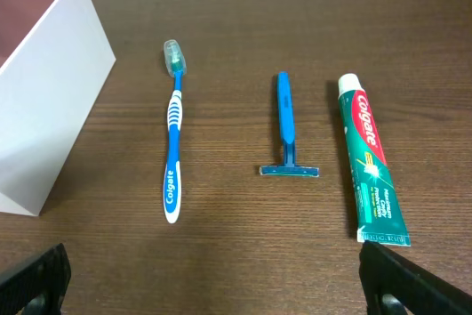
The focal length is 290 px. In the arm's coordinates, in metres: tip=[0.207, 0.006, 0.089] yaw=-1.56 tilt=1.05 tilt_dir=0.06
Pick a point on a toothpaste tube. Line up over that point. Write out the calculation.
Toothpaste tube: at (382, 229)
Spot straight below the gripper: (221, 305)
Offset right in the image ≈ 0.105 m
Offset up in the image ≈ 0.043 m
Image right, in the arm's axes = (cos(yaw), sin(yaw)) = (cos(-1.56), sin(-1.56)) = (0.011, -1.000)
Image up, in the arm's axes = (-sin(yaw), cos(yaw)) = (1.000, 0.011)
Move = offset right · image right + offset up · image up = 0.105 · (0.011, -1.000) + 0.043 · (1.000, 0.011) = (0.044, -0.105) m
Goal = tip + move = (0.207, 0.006) + (0.044, -0.105) = (0.251, -0.099) m
Length of the move = √(0.044² + (-0.105)²) = 0.114 m
Lined up before the move (within 0.02 m)? 0.114 ≥ 0.02, so no
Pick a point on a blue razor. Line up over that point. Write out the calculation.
Blue razor: at (287, 169)
Spot straight below the gripper: (221, 305)
Offset right in the image ≈ 0.052 m
Offset up in the image ≈ 0.090 m
Image right, in the arm's axes = (cos(yaw), sin(yaw)) = (cos(-1.56), sin(-1.56)) = (0.011, -1.000)
Image up, in the arm's axes = (-sin(yaw), cos(yaw)) = (1.000, 0.011)
Move = offset right · image right + offset up · image up = 0.052 · (0.011, -1.000) + 0.090 · (1.000, 0.011) = (0.091, -0.051) m
Goal = tip + move = (0.207, 0.006) + (0.091, -0.051) = (0.298, -0.045) m
Length of the move = √(0.091² + (-0.051)²) = 0.104 m
Lined up before the move (within 0.02 m)? 0.104 ≥ 0.02, so no
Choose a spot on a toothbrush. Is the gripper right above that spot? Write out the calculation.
Toothbrush: at (172, 52)
Spot straight below the gripper: (221, 305)
Offset right in the image ≈ -0.044 m
Offset up in the image ≈ 0.223 m
Image right, in the arm's axes = (cos(yaw), sin(yaw)) = (cos(-1.56), sin(-1.56)) = (0.011, -1.000)
Image up, in the arm's axes = (-sin(yaw), cos(yaw)) = (1.000, 0.011)
Move = offset right · image right + offset up · image up = -0.044 · (0.011, -1.000) + 0.223 · (1.000, 0.011) = (0.223, 0.046) m
Goal = tip + move = (0.207, 0.006) + (0.223, 0.046) = (0.430, 0.052) m
Length of the move = √(0.223² + 0.046²) = 0.228 m
Lined up (within 0.02 m)? 0.228 ≥ 0.02, so no
